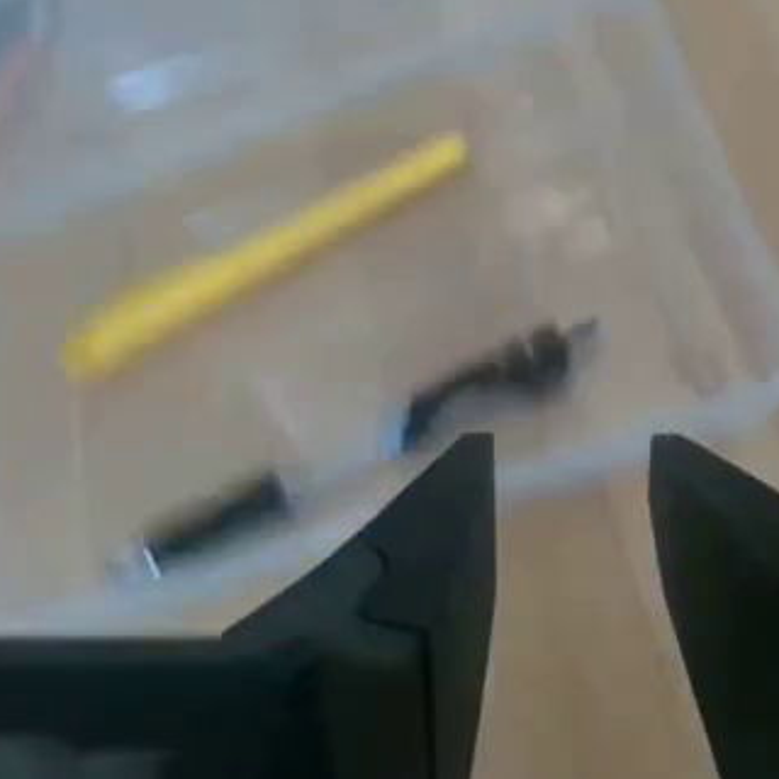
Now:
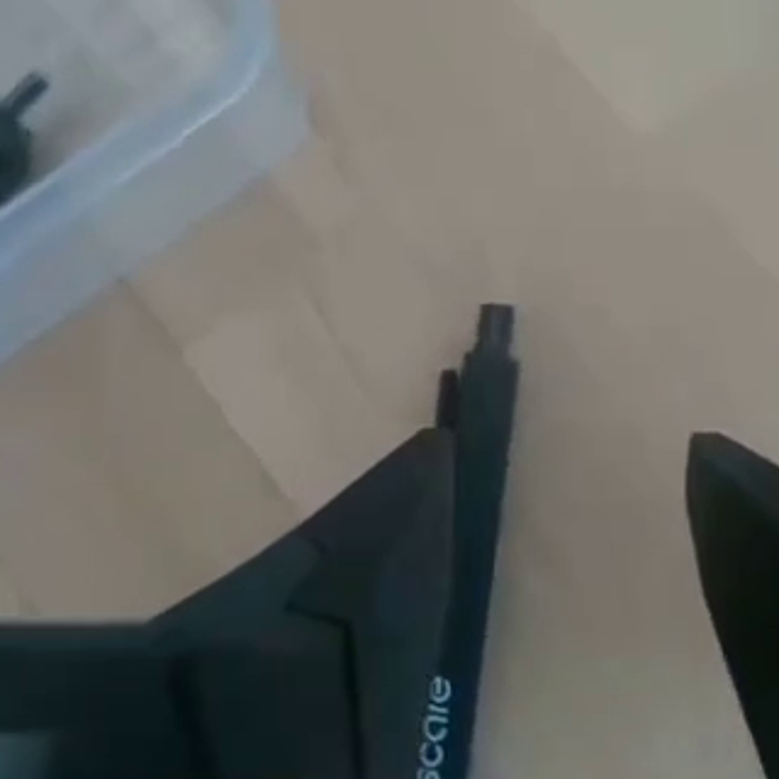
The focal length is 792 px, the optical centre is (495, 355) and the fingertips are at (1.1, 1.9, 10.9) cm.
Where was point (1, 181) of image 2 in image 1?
[541, 375]
